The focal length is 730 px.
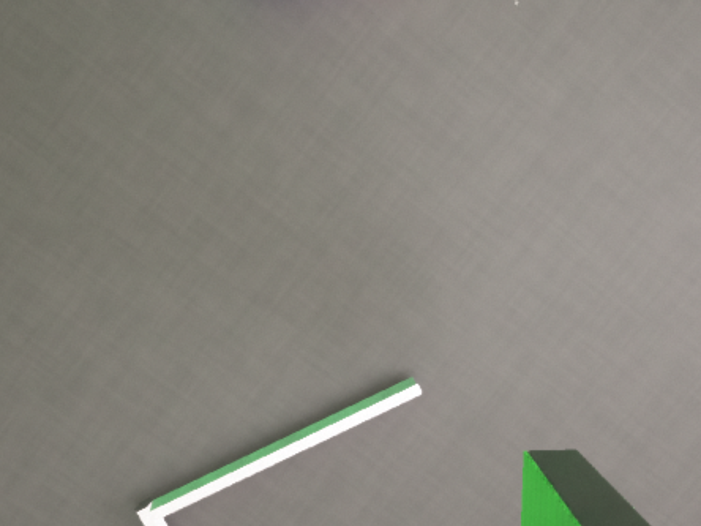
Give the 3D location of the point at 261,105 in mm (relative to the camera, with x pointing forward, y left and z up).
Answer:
(173, 21, 38)

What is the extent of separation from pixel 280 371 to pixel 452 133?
0.242 feet

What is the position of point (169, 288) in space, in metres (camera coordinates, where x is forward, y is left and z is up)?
(0.180, 0.045, -0.006)

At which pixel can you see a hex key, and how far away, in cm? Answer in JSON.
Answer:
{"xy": [251, 466], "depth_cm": 18.8}

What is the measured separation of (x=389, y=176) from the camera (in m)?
0.180

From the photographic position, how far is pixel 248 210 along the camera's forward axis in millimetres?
178

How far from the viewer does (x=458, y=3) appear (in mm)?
173

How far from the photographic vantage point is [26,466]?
0.186 meters

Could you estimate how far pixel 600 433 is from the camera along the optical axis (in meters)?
0.201

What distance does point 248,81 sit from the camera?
0.561 ft

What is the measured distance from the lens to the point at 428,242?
18.5cm

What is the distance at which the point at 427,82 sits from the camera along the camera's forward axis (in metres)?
0.176
